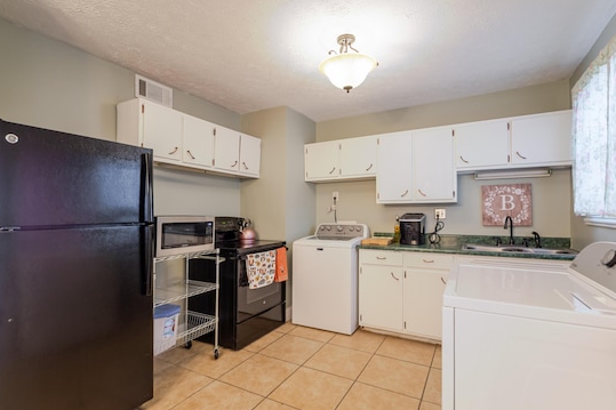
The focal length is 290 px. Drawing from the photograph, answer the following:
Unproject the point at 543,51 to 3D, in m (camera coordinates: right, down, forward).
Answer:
(1.82, -1.18, 2.14)

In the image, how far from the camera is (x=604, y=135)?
168 cm

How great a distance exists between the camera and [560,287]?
1.22 m

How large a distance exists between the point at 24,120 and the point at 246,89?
1.66 meters

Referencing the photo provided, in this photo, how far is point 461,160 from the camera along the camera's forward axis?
280 cm

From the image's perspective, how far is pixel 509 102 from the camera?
2841 millimetres

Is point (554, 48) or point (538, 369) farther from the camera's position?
point (554, 48)

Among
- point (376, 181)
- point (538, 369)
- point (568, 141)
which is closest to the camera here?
point (538, 369)

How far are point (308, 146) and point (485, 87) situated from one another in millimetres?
2002

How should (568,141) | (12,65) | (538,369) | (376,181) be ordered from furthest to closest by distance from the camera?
(376,181)
(568,141)
(12,65)
(538,369)

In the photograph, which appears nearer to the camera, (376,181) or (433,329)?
(433,329)

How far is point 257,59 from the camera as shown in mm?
2361

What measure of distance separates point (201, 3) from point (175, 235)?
161 cm

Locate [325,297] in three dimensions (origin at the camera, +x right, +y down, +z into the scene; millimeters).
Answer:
(193, 981, 3100)

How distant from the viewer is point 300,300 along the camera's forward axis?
10.7 feet

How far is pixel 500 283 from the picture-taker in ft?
4.22

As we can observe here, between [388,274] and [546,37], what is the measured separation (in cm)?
228

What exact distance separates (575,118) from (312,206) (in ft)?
8.92

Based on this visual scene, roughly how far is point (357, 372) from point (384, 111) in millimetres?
2797

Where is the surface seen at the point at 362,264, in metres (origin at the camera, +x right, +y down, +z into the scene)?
(0.59, 0.62, 3.04)

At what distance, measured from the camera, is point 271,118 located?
3475 mm

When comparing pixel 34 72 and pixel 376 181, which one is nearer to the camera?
pixel 34 72

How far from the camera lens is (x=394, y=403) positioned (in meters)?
1.93
